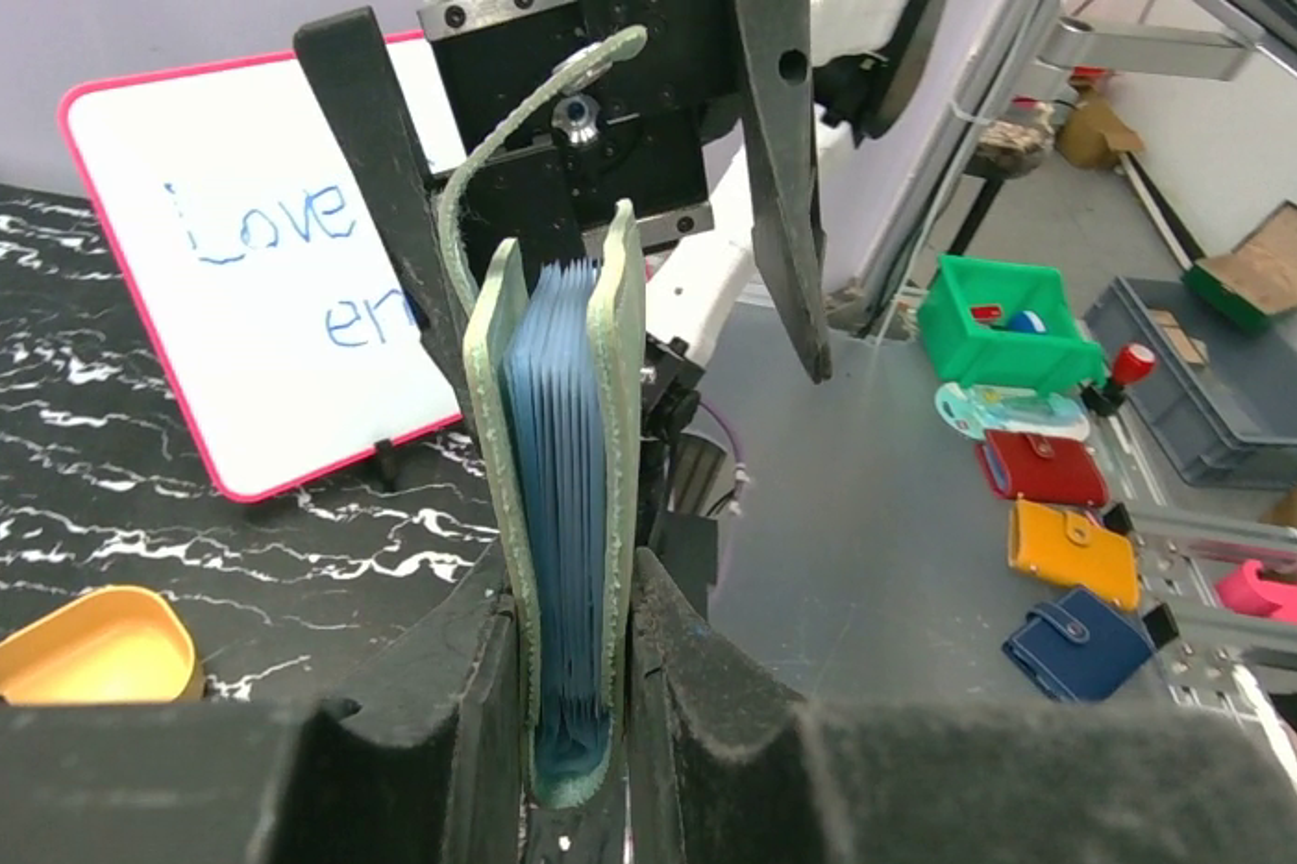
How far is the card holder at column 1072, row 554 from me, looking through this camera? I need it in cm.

70.7 centimetres from the camera.

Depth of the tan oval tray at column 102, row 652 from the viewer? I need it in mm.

The tan oval tray at column 102, row 652 sits about 524 millimetres away.

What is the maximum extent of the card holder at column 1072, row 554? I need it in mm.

Around 116 millimetres, longest side.

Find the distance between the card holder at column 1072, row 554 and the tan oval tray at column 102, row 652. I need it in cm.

77.6 centimetres

